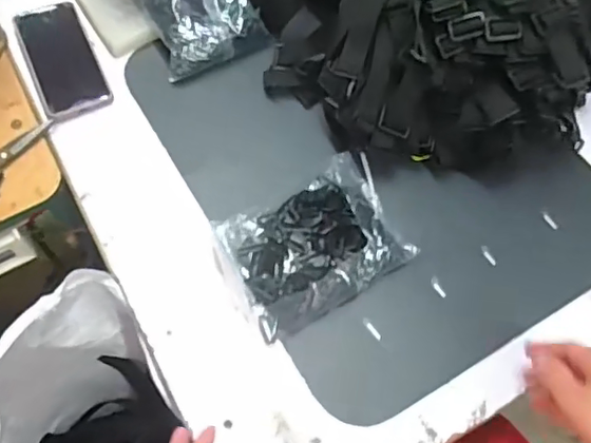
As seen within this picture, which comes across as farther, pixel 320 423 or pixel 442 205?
pixel 442 205

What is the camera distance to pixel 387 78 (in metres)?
0.62

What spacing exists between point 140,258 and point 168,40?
25.5 centimetres

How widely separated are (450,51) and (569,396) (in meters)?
0.33

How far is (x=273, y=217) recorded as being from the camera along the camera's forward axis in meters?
0.64

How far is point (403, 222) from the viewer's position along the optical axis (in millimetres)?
638

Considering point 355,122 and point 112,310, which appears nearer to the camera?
point 355,122

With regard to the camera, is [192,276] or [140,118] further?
[140,118]

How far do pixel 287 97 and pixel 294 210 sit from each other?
14.9 centimetres

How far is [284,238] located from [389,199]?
0.12m

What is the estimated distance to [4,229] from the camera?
0.64 meters

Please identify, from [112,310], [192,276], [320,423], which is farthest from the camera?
[112,310]

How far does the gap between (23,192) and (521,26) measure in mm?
524

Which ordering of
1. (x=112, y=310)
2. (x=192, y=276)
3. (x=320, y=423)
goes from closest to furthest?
(x=320, y=423)
(x=192, y=276)
(x=112, y=310)

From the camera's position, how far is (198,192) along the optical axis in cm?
65.8

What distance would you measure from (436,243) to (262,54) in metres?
0.30

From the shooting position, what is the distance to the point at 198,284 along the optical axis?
1.990ft

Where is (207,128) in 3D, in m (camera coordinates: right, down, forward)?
(-0.100, -0.106, 0.699)

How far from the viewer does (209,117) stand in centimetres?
70.4

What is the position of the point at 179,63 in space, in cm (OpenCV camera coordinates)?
(-13.2, -17.9, 70.3)

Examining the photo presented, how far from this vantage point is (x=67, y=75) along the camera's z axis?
2.502 feet

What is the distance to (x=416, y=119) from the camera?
2.060 feet

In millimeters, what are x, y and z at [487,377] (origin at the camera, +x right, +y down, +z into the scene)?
(174, 141, 568)
